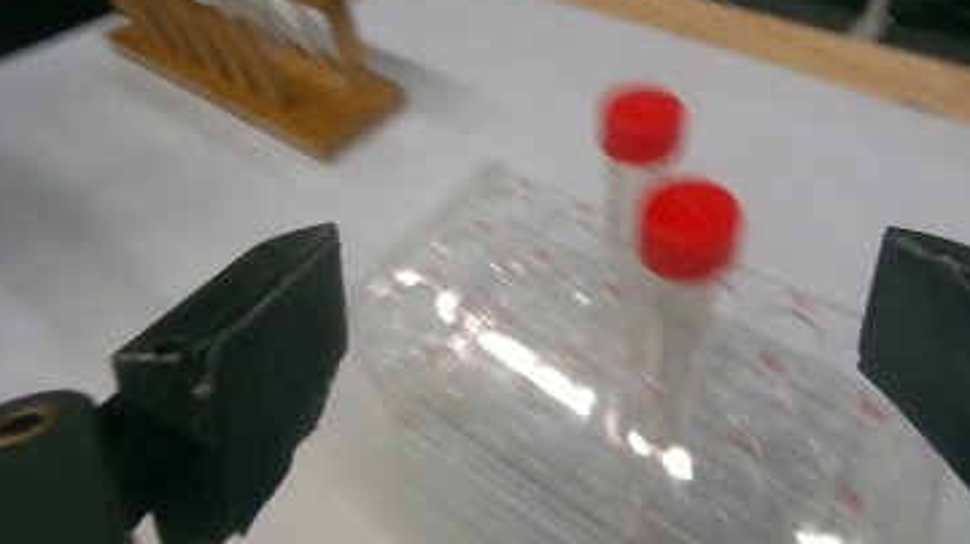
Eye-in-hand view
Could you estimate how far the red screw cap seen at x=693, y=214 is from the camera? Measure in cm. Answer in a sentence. The red screw cap seen at x=693, y=214 sits 11.5 cm from the camera.
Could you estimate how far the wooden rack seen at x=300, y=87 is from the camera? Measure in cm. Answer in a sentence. The wooden rack seen at x=300, y=87 sits 35.6 cm from the camera.
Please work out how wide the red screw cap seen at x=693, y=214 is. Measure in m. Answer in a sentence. The width of the red screw cap seen at x=693, y=214 is 0.018 m.
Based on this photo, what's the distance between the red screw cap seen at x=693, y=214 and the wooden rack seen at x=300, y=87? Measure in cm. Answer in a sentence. The 3D distance between the red screw cap seen at x=693, y=214 and the wooden rack seen at x=300, y=87 comes to 30.9 cm.
